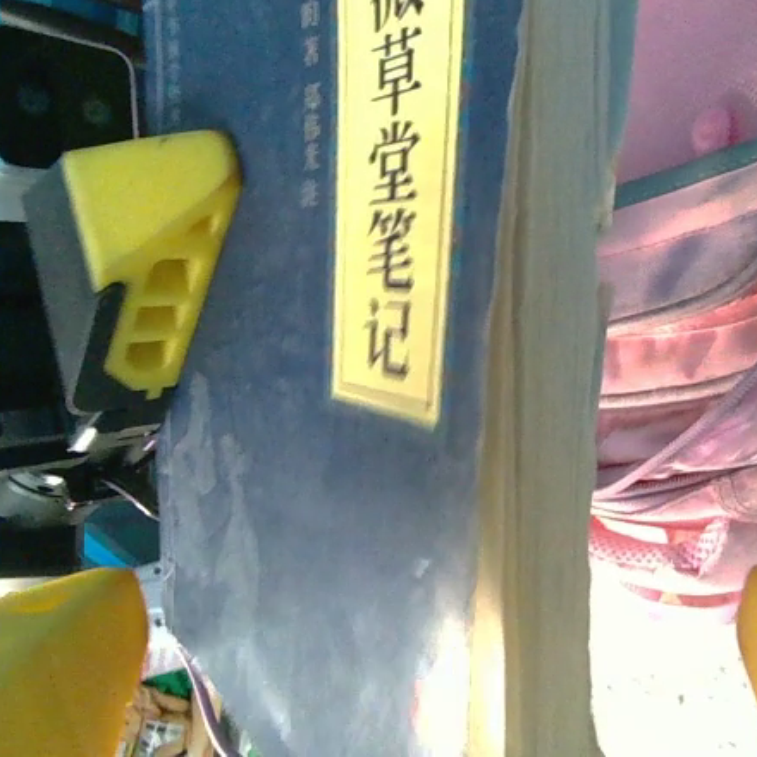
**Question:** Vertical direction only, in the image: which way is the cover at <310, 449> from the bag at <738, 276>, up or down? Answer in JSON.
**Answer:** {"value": "down"}

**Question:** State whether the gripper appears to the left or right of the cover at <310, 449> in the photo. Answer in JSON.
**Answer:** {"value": "right"}

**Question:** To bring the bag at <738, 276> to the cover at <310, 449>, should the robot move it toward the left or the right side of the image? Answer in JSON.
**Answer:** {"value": "left"}

